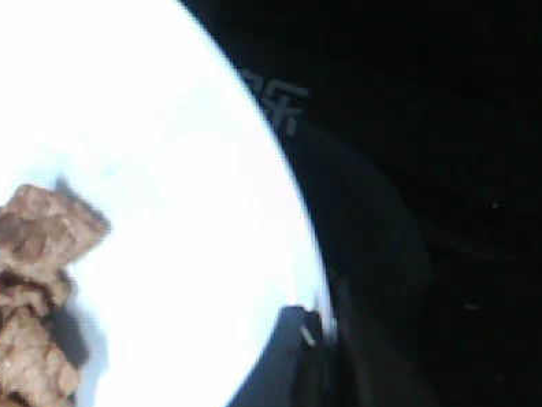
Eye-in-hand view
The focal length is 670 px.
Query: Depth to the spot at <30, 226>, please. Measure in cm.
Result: 14.3
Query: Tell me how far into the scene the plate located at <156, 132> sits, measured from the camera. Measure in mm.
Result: 125
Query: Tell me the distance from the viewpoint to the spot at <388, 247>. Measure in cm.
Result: 18.6
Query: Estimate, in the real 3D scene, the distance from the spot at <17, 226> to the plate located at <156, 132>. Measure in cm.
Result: 4.1
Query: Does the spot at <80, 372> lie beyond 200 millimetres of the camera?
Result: no
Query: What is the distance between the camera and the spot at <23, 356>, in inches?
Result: 5.5
